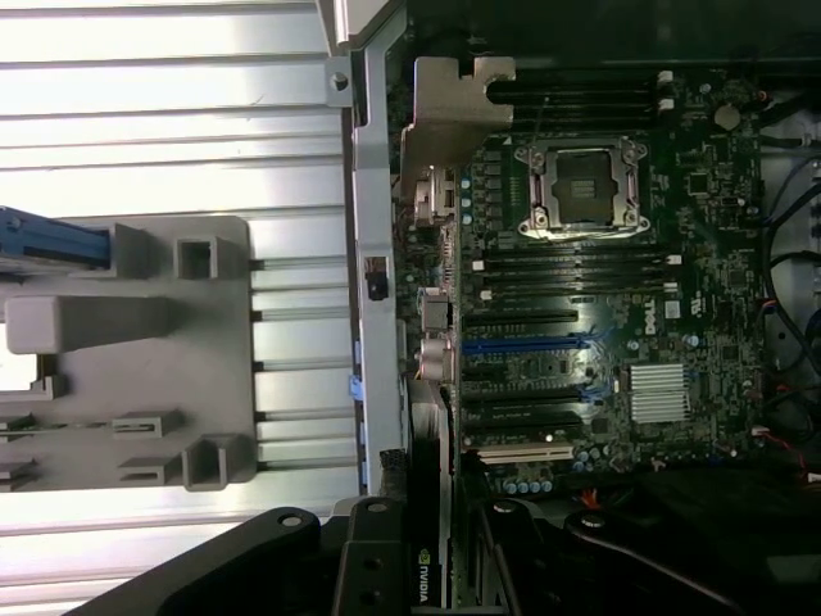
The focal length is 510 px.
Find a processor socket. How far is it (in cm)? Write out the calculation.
Location: (583, 179)
Opposite edges: (530, 191), (637, 186)
Apparent size = sqrt((637 - 530)^2 + (191 - 186)^2) = 107 px
True size: about 8.2 cm
Depth = focal length * true size / apparent size = 510 * 8.2 / 107 = 39.1 cm
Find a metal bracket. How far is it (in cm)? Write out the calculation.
Location: (338, 64)
Opposite edges: (337, 57), (339, 107)
Apparent size = sqrt((339 - 337)^2 + (107 - 57)^2) = 50 px
True size: about 2.4 cm
Depth = focal length * true size / apparent size = 510 * 2.4 / 50 = 24.5 cm
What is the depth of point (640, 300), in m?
0.385
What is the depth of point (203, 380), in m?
0.392
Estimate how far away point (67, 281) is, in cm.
38.4
